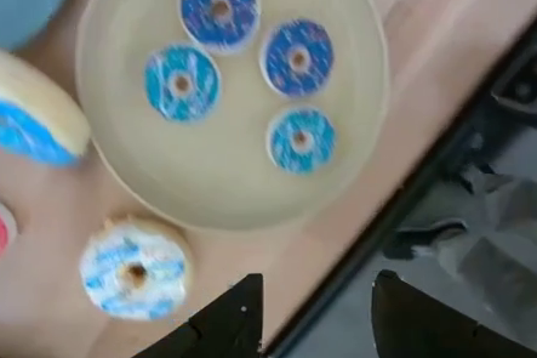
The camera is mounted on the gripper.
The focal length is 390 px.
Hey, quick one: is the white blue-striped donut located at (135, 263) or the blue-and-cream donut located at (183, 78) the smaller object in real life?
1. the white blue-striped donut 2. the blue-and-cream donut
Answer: 2
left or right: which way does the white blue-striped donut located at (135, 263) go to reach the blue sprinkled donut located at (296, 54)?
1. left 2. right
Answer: 2
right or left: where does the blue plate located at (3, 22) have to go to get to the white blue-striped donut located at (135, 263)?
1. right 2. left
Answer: 1
